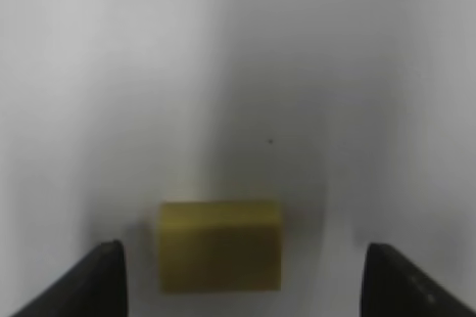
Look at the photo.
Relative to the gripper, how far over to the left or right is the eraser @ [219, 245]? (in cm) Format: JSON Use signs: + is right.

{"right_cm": -0.6}

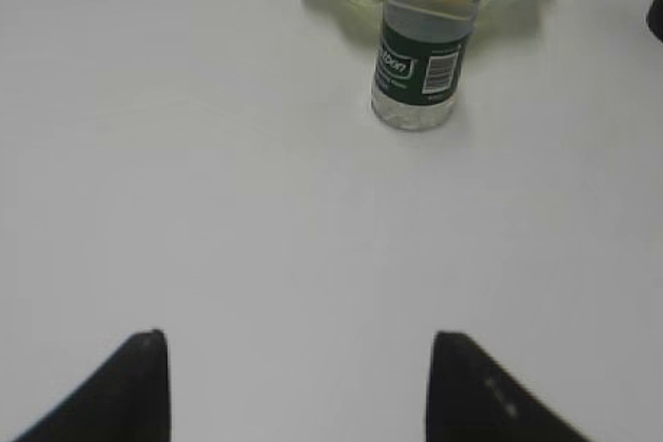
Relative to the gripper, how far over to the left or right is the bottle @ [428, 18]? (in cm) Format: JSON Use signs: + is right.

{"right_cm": 8.4}

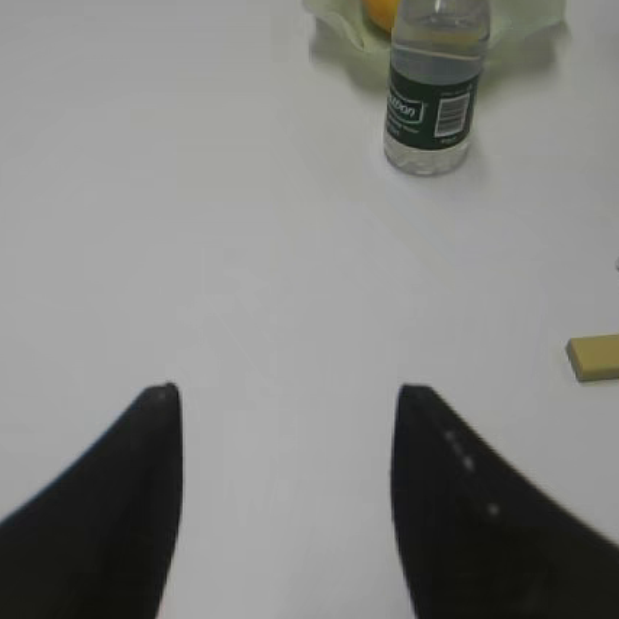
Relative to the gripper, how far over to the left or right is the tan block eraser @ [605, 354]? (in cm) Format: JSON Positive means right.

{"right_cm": 17.4}

